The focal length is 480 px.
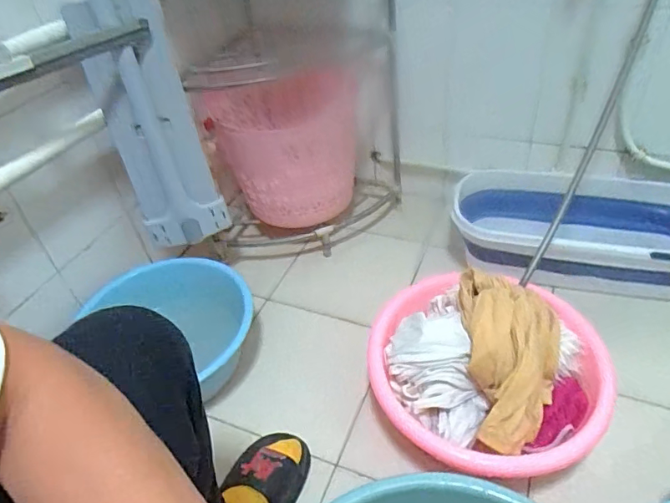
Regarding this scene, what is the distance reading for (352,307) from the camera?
3.556 feet

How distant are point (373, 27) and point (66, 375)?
100.3cm

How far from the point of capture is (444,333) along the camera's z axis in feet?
2.515

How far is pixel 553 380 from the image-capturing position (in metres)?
0.761

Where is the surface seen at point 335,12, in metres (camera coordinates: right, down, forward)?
(0.001, -0.526, 1.063)

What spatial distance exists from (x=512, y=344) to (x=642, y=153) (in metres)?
0.604

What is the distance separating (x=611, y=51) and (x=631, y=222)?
36.6cm

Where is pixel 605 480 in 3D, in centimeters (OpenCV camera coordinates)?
(42.4, 35.8, 75.6)

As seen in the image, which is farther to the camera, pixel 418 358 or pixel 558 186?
pixel 558 186

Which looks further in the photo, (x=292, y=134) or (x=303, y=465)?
(x=292, y=134)

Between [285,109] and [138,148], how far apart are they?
0.402 metres

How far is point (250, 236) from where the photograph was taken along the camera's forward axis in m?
1.275

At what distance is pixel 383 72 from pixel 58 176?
753 mm

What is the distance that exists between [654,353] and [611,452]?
0.399 meters

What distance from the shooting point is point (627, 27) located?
0.878m

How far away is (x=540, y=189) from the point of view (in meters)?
1.090

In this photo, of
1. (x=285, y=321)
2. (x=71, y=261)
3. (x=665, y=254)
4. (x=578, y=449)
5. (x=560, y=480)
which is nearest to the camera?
(x=578, y=449)

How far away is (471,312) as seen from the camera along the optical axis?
0.755 metres

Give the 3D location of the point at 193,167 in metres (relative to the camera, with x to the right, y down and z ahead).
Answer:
(-0.303, -0.180, 1.032)

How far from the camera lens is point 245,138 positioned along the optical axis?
1.045 meters

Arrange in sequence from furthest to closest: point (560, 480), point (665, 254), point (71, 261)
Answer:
point (71, 261), point (665, 254), point (560, 480)

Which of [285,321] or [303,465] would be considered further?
[285,321]

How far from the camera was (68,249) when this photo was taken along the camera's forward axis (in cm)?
97.4
